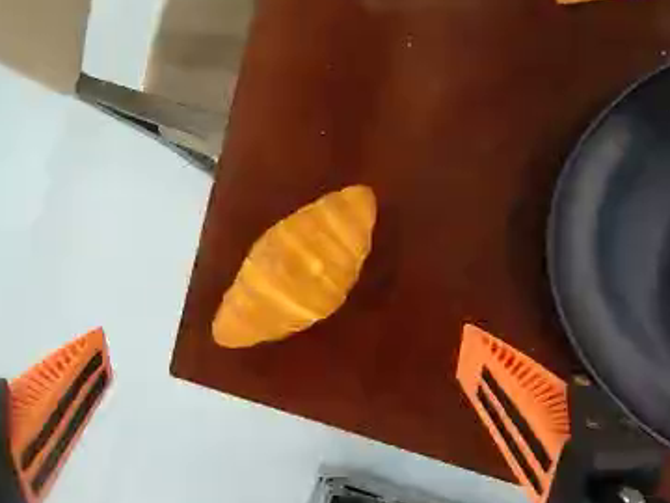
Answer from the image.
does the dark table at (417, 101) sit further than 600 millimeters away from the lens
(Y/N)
N
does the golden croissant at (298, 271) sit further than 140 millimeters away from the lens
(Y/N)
Y
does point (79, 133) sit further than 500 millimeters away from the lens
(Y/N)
Y
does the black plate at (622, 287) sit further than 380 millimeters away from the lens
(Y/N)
N
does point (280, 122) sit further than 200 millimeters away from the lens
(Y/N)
Y
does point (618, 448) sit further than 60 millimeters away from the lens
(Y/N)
Y
